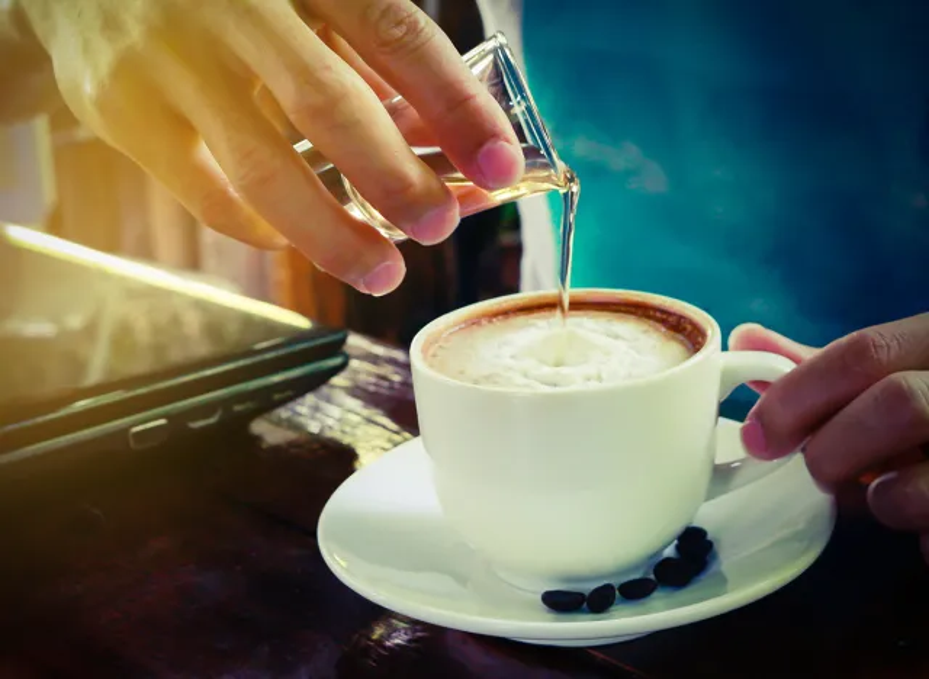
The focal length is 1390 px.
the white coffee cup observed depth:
37.1 cm
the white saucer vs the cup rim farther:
the cup rim
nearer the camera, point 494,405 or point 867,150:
point 494,405
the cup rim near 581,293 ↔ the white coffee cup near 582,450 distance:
9.5 cm
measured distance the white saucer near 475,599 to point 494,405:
5.7 cm
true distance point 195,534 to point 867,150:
30.7 cm
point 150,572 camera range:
42.8 cm
